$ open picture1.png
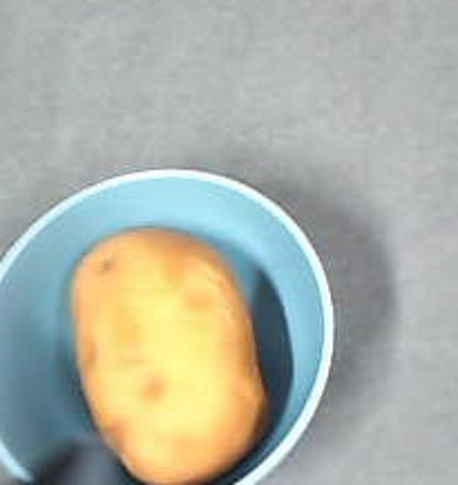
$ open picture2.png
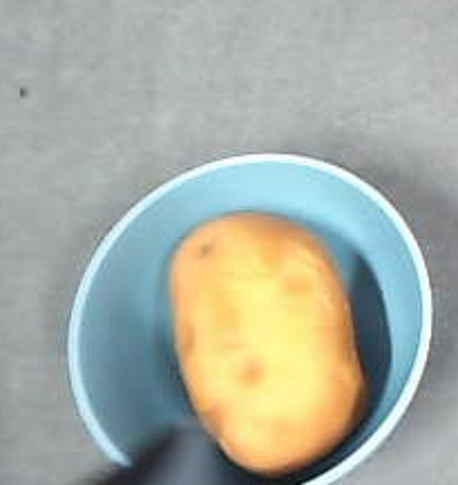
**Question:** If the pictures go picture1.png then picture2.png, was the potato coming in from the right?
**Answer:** no

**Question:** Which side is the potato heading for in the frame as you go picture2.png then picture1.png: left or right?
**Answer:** left

